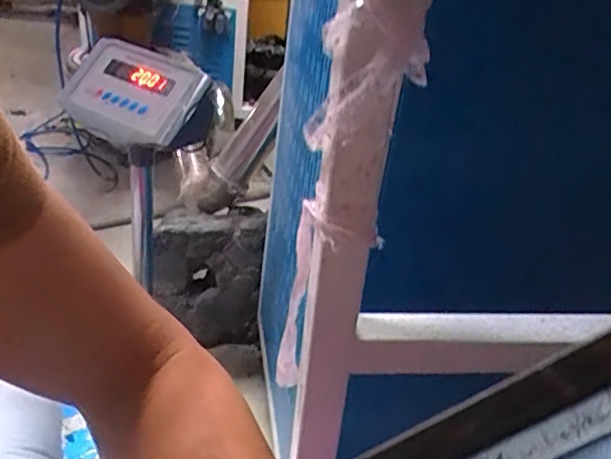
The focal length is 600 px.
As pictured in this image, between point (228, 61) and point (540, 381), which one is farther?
point (228, 61)

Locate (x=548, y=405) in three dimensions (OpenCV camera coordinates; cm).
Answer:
(9.8, 7.1, 24.3)

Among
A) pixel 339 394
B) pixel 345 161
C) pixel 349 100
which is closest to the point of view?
pixel 349 100

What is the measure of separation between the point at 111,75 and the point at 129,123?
101mm

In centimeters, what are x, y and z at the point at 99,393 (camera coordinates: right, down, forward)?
(-11.3, 9.0, 33.0)

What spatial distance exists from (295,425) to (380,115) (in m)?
0.316

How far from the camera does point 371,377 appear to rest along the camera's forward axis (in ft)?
1.784

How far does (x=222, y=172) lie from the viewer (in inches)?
60.59

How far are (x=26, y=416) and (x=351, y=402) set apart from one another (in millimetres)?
581

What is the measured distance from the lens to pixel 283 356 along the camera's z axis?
21.77 inches

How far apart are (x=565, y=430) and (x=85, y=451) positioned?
1057mm

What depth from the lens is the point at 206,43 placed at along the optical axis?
2.641 meters

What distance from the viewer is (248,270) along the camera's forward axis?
1.536 meters

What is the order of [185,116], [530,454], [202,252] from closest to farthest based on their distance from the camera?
1. [530,454]
2. [185,116]
3. [202,252]

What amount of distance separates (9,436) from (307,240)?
60.3cm

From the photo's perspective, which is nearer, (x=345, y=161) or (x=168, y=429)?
(x=168, y=429)

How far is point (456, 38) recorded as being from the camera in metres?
0.315

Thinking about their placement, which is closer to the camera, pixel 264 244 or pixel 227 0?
pixel 264 244

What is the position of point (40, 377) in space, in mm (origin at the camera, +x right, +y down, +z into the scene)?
(-141, 79, 321)

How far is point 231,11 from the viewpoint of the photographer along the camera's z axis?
269.1 cm

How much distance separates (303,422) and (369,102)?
1.095ft

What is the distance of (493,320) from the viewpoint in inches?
22.40

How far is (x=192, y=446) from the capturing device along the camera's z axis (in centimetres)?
32.1
